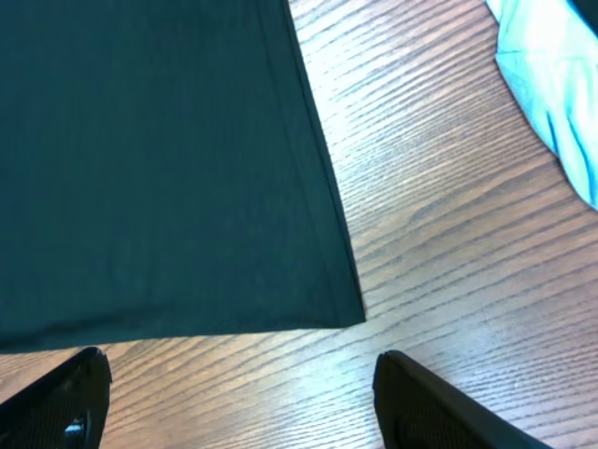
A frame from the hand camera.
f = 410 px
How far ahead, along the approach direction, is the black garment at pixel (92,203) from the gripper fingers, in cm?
24.2cm
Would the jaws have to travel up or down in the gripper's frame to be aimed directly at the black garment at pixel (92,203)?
Down
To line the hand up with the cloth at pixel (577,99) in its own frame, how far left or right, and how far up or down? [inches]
Right by 7.2in, up by 1.6in
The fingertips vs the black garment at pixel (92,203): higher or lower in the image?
Lower
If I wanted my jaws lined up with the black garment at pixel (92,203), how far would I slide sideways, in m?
Left by 0.125m
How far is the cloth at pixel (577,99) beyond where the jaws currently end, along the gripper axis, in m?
0.156m
